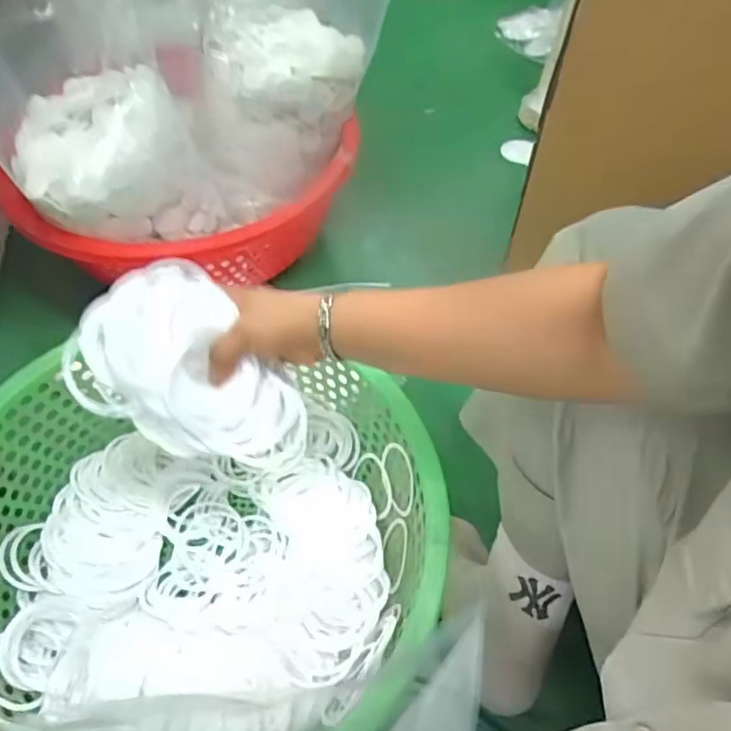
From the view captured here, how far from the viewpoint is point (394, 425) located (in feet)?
1.827

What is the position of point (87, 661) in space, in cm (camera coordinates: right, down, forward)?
(-22.7, 24.2, 48.8)

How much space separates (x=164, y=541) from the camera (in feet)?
1.950

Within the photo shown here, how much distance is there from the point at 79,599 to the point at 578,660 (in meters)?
0.458

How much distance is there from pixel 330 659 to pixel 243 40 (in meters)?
0.673

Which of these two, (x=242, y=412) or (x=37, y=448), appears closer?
(x=242, y=412)

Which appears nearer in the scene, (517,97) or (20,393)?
(20,393)

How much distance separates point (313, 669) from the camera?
1.575ft

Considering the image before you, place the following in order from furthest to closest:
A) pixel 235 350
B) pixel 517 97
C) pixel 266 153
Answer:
pixel 517 97, pixel 266 153, pixel 235 350

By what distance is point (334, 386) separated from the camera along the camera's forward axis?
0.619 meters

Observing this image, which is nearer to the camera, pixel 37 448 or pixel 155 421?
pixel 155 421

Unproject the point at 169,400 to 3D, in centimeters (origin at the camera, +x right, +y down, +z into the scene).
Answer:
(-13.8, 2.4, 42.2)

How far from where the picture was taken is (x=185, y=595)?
55.7cm

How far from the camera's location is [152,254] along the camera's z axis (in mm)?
662

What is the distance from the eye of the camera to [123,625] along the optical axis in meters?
0.524

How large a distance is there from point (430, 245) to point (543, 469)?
757 millimetres

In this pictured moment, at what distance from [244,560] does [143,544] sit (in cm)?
9.9

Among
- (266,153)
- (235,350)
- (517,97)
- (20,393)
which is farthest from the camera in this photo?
(517,97)

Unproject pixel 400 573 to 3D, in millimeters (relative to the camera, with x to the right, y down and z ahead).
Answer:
(32, 191, 549)

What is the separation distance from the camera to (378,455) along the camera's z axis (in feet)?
1.973

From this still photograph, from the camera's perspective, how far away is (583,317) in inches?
13.48

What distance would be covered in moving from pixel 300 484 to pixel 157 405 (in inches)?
9.44

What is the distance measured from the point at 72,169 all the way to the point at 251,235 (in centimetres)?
19.3
